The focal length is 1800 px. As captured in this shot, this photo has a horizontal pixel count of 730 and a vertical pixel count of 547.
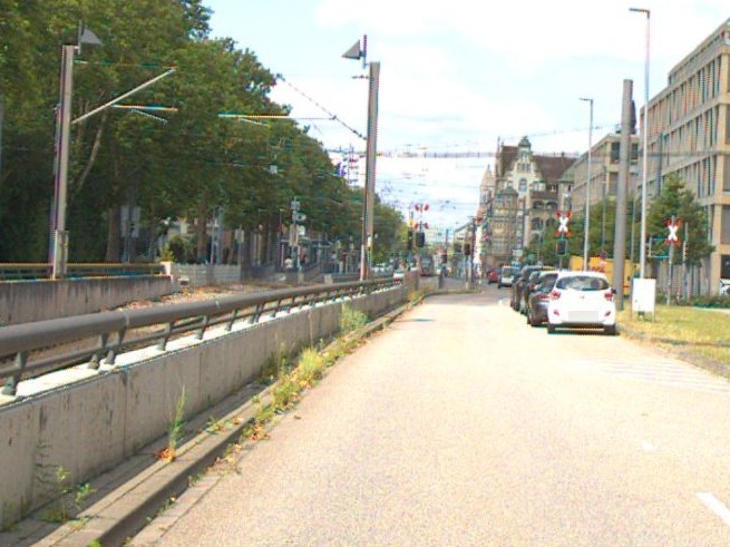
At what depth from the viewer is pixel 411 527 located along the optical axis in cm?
1116

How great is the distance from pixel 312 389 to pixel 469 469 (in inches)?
326

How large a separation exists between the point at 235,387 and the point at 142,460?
20.4ft

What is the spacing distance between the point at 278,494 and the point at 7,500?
3.74 meters

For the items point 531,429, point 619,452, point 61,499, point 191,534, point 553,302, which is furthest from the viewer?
point 553,302

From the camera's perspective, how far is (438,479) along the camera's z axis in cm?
1368

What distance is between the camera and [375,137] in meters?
49.9

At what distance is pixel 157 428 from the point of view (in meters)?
14.2

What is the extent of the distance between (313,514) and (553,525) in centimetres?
158

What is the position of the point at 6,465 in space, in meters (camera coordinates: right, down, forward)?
(-1.81, 0.93, 9.28)

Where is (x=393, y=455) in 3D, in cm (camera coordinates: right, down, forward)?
(25, 149, 1551)

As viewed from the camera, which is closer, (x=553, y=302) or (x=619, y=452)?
(x=619, y=452)

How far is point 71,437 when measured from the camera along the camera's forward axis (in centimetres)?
1089

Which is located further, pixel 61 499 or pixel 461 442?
pixel 461 442

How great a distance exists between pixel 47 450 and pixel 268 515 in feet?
6.52

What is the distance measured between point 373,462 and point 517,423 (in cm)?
413

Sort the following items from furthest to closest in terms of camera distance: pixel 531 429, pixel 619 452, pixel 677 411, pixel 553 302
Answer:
pixel 553 302 > pixel 677 411 > pixel 531 429 > pixel 619 452

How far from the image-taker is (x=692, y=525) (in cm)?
1130

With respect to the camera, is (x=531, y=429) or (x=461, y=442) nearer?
(x=461, y=442)

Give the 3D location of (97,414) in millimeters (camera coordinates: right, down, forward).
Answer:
(-1698, 864, 11668)

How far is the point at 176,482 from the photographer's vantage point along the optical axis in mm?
12205

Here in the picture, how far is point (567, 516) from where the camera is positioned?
11776 millimetres

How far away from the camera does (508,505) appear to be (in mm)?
12198
